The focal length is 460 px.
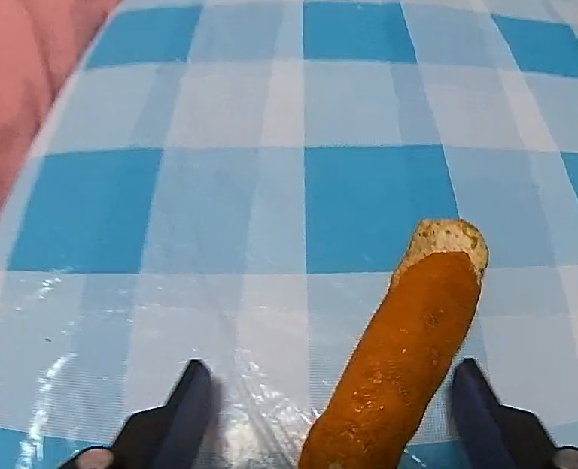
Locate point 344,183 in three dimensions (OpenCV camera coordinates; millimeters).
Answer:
(20, -19, 169)

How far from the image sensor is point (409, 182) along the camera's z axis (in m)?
0.168

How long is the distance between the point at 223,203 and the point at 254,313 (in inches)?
1.74

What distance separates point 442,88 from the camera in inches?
7.76

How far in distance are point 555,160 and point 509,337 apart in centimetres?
8.8

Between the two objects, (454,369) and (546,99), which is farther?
(546,99)

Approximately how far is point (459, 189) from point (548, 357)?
0.070 metres

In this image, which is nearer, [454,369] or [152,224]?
[454,369]

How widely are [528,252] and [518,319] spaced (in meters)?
0.028

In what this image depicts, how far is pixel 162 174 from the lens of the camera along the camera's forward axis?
17.4 cm

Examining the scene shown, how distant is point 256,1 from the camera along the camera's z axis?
239mm

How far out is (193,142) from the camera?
182mm

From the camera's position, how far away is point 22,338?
13.8 cm

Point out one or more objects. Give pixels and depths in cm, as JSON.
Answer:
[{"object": "half-eaten orange sausage", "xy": [400, 378], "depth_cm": 10.8}, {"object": "blue-and-white checked cloth", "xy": [378, 92], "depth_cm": 19.5}]

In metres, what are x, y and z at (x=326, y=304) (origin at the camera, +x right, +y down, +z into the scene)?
(0.012, 0.022, 0.144)

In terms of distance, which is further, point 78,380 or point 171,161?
point 171,161

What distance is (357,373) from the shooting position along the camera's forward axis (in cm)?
11.2

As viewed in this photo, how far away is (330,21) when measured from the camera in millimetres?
226
